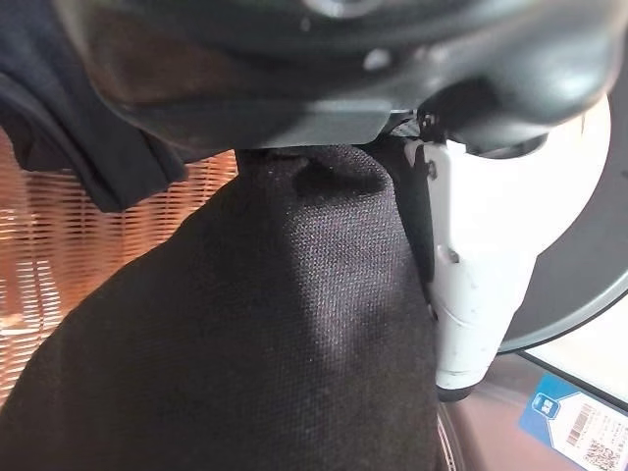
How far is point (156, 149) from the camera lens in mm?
212

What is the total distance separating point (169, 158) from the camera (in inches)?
8.64

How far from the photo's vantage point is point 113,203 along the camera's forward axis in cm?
22.2

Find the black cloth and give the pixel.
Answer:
(256,343)

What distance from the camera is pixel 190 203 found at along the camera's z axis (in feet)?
1.00

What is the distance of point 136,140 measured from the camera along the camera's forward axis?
201 millimetres
